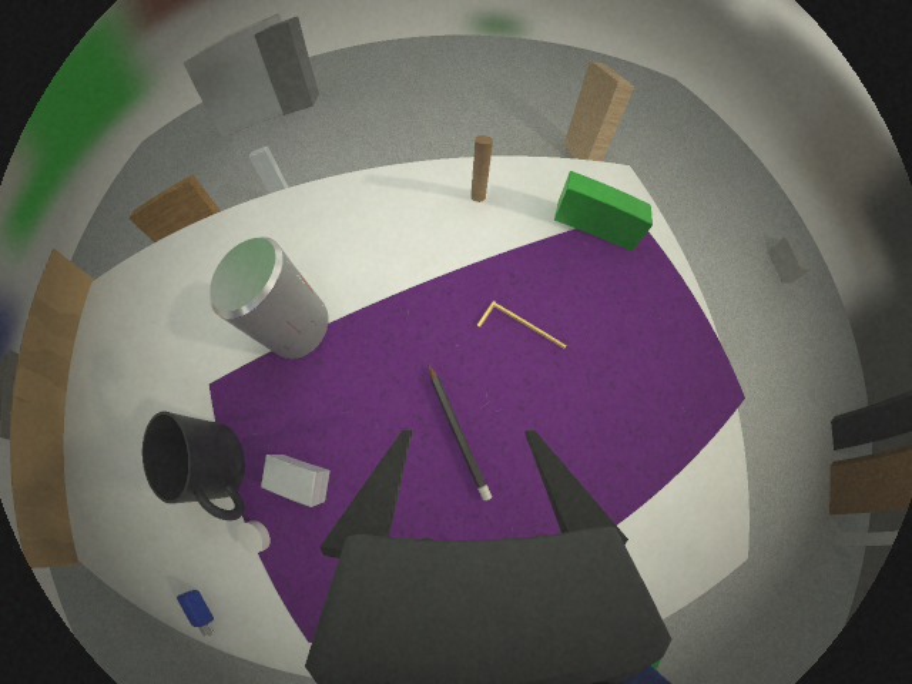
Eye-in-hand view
**Which is closer, the mug or the can at x=268, y=298, to the gripper fingertips?**
The can.

**camera to the cap distance pls
Report lengths in m.**
Approx. 0.199 meters.

**Gripper needs to face the cap. What's the shift across and up/down? Report lengths in m.**
Left 0.203 meters and down 0.136 meters.

**How far must I translate sideways so my jaws align with the hex key? Report lengths in m.**
Right 0.054 meters.

